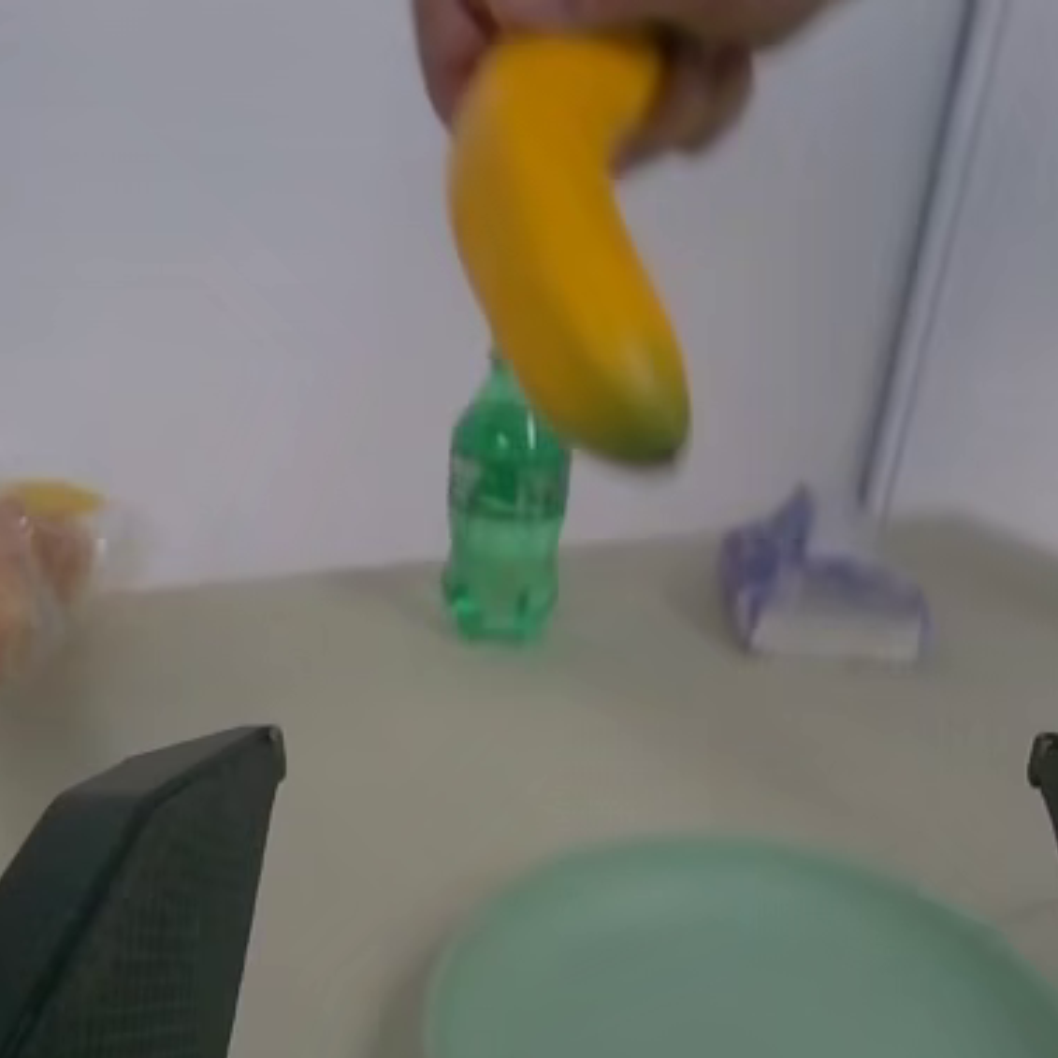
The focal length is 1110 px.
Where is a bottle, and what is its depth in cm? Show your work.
Position in the image: (500, 506)
Endpoints: (449, 498), (564, 505)
Span in pixels = √((564 − 449)² + (505 − 498)²) = 115 px
True span ≈ 6.0 cm
Depth = focal length × true span ÷ span in pixels = 1110 × 6.0 ÷ 115 = 57.9 cm
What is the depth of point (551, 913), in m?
0.370
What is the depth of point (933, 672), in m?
0.628
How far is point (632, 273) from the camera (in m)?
0.197
